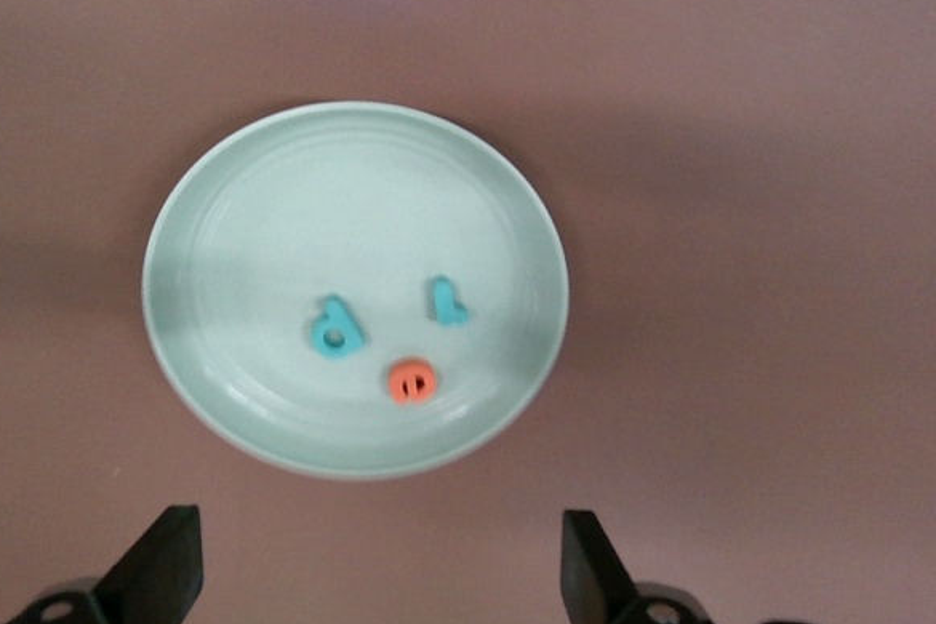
[INFO] the mint-green plate at (354, 200) left-right offset (cm): left by 2.2
[INFO] gripper-frame vertical shift to the mint-green plate at (354, 200) (cm): up by 9.0
[INFO] gripper advance to level with the mint-green plate at (354, 200) (cm): 13.7
